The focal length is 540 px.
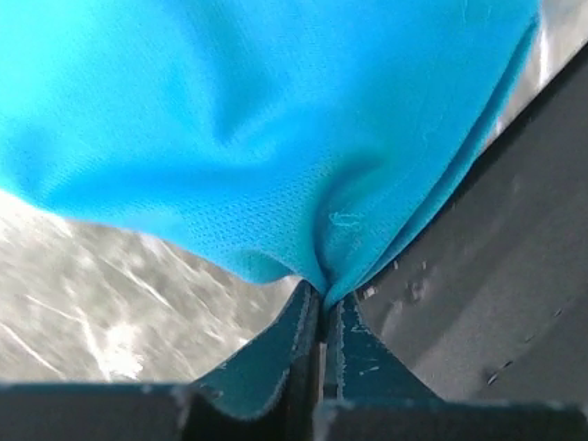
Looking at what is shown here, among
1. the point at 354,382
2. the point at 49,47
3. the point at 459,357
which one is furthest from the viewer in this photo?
the point at 459,357

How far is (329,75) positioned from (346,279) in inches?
2.34

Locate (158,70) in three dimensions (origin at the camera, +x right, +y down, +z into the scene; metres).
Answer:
(-0.037, -0.042, 0.156)

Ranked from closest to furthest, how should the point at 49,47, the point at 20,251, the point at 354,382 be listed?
the point at 354,382 < the point at 49,47 < the point at 20,251

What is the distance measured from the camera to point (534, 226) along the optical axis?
0.612 feet

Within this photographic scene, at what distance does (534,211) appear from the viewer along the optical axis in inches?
7.28

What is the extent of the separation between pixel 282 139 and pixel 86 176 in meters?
0.057

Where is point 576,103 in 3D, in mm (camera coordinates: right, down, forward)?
(96, -40, 177)

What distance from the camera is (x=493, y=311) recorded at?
19.3cm

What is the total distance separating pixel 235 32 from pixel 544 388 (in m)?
0.173

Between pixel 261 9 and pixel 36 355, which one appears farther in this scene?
pixel 36 355

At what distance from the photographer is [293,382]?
8.1 cm

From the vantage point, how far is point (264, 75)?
0.522 feet

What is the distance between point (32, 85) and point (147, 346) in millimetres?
88

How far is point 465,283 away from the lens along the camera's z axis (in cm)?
19.0

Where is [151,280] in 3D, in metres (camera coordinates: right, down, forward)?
(-0.046, 0.020, 0.181)

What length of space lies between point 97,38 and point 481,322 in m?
0.155

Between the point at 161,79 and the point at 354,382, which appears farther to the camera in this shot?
the point at 161,79

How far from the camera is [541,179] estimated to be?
7.18 inches

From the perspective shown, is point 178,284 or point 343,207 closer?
point 343,207

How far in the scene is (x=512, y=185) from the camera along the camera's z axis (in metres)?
0.182

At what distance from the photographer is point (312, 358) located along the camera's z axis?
9.4 centimetres

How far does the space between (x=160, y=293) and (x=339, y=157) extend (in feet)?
0.245
